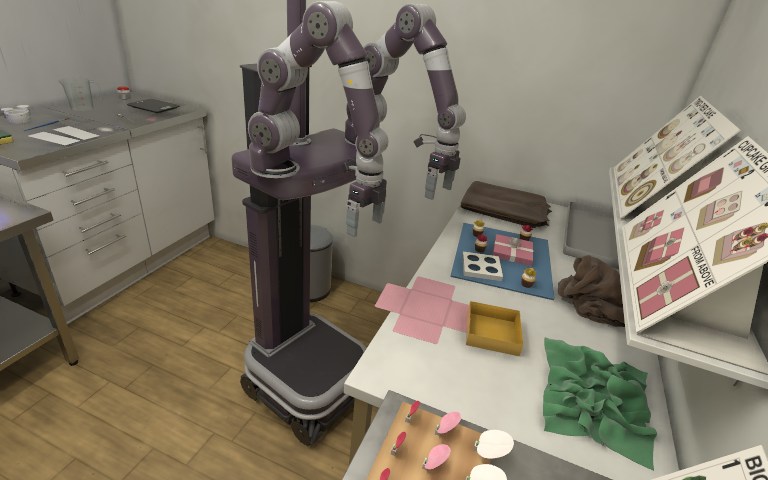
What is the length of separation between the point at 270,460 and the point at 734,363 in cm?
151.0

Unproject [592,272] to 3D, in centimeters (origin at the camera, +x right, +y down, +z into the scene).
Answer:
(59.6, 9.3, 125.1)

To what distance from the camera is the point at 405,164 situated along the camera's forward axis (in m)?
2.17

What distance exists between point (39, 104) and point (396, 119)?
1.80 meters

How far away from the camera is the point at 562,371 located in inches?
41.42

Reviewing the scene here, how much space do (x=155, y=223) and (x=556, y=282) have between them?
2.07m

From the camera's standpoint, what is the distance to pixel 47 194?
1.82 m

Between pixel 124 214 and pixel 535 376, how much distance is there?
2.07 meters

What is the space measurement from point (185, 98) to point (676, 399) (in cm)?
264.4

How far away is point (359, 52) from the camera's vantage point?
948 millimetres

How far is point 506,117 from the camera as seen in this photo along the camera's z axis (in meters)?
1.89

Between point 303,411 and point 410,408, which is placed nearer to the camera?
point 410,408

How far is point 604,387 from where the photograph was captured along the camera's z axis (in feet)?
3.42

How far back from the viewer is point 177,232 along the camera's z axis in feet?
8.43

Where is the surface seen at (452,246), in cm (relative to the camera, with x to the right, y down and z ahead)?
(24.3, 2.3, 155.6)

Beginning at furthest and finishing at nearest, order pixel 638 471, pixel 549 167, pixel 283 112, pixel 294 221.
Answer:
1. pixel 549 167
2. pixel 294 221
3. pixel 283 112
4. pixel 638 471

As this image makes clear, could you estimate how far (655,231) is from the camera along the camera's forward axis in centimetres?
92.2

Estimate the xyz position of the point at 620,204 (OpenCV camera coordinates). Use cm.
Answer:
(63.7, -9.6, 118.0)

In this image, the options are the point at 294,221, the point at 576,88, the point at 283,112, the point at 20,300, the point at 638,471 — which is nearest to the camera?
the point at 638,471

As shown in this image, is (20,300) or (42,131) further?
(20,300)

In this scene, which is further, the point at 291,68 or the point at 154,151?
the point at 154,151

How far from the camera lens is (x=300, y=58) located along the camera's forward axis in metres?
0.99

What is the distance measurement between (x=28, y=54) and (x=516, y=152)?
2.35 m
